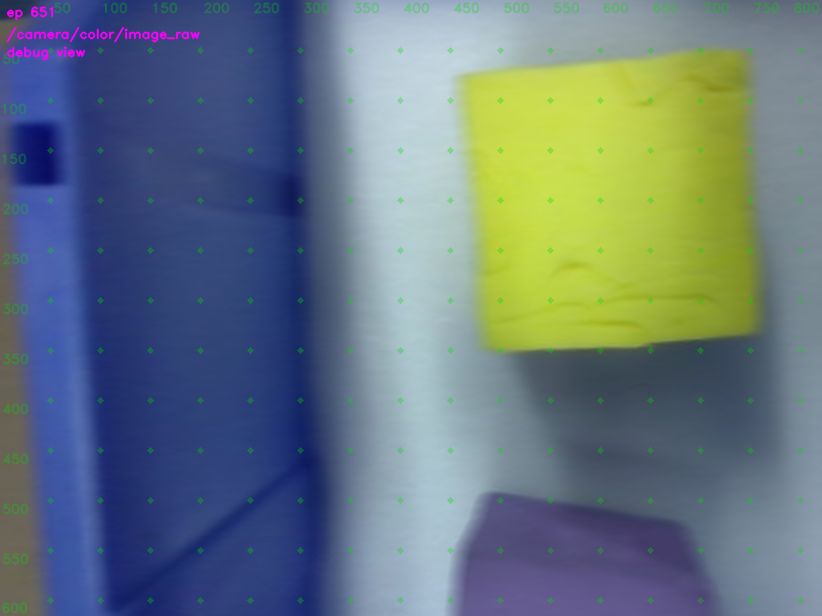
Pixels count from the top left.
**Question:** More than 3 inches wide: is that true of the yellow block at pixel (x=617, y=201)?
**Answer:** no

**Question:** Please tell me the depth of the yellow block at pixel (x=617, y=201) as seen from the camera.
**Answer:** 6.9 inches

